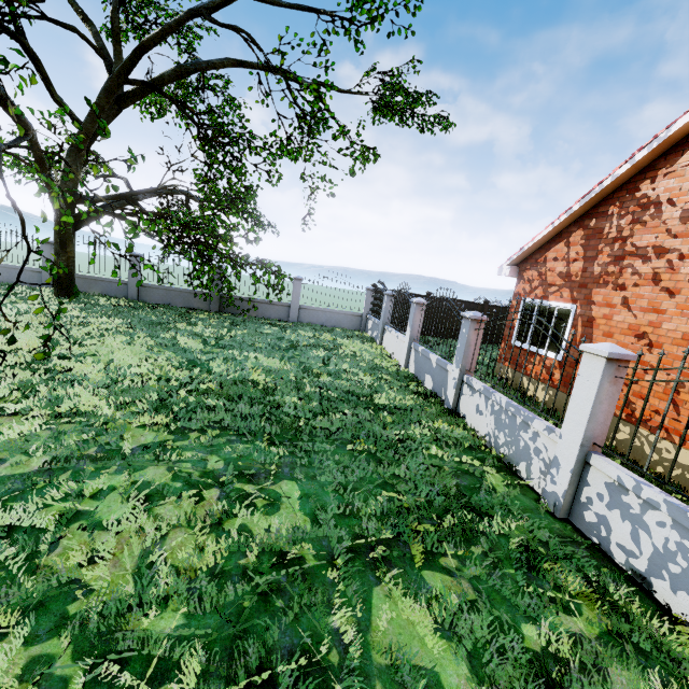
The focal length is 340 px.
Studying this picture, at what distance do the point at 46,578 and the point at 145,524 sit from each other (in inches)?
30.8

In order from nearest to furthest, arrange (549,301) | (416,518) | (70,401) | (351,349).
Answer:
(416,518) → (70,401) → (549,301) → (351,349)

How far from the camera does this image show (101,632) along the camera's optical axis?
2.50 metres

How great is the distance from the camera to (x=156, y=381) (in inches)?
279

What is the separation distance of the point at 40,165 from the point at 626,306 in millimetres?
16474

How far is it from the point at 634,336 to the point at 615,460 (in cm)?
246

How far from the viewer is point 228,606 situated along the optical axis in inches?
112

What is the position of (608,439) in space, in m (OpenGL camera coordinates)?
(5.47, -1.97, -7.12)

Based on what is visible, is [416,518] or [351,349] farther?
[351,349]

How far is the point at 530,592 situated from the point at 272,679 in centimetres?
252

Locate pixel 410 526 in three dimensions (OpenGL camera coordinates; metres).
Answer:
(0.76, -2.10, -3.96)

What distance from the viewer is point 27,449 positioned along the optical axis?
173 inches

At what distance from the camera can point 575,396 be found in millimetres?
4582

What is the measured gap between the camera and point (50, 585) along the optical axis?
9.13ft

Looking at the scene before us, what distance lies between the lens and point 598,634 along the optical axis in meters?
3.04

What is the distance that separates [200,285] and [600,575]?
51.6 ft

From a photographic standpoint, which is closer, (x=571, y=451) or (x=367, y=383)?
(x=571, y=451)

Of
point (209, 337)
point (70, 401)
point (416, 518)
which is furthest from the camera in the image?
point (209, 337)

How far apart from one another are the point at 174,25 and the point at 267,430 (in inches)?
600

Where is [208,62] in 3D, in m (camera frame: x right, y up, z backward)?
(-5.99, 12.38, -15.15)

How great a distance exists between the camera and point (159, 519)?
11.9 ft

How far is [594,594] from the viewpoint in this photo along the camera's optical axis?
131 inches

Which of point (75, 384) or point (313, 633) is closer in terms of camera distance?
point (313, 633)
